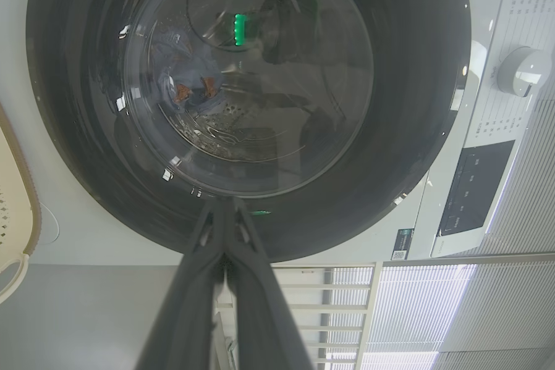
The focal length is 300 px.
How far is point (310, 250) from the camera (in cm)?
41.9
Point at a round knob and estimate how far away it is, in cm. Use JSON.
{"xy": [525, 68], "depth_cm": 32.7}
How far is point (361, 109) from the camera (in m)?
0.356
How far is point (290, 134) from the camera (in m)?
0.390
